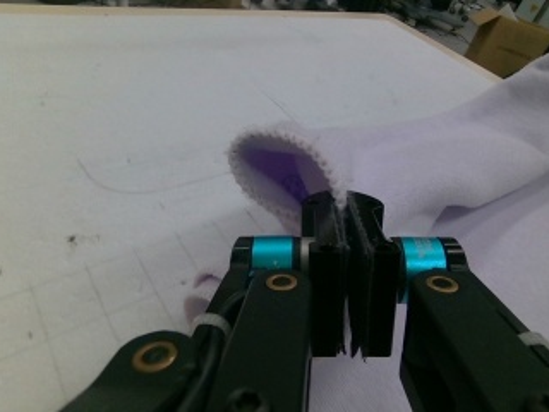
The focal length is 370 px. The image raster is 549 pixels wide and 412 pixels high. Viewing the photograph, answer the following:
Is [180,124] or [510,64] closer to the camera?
[180,124]

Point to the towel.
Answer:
[453,162]

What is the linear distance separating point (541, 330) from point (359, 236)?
0.163 m

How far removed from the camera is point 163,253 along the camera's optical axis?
6.77 inches

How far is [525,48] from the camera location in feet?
7.545

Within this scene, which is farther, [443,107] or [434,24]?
[434,24]

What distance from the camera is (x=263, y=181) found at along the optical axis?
14.7cm

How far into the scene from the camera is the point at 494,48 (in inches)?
93.05

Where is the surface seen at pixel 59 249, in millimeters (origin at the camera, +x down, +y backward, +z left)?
(18, -164, 90)

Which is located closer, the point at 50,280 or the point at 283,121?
the point at 50,280

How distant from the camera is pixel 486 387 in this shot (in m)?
0.047

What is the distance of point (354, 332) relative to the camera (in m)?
0.087

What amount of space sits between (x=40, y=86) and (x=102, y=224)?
0.127m

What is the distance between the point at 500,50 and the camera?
2360 mm

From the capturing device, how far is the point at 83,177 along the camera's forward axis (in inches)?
7.70

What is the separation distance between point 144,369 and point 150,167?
17.1 centimetres

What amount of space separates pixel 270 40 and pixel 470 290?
14.60 inches

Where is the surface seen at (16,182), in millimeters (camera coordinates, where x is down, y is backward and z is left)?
(-11, -185, 122)
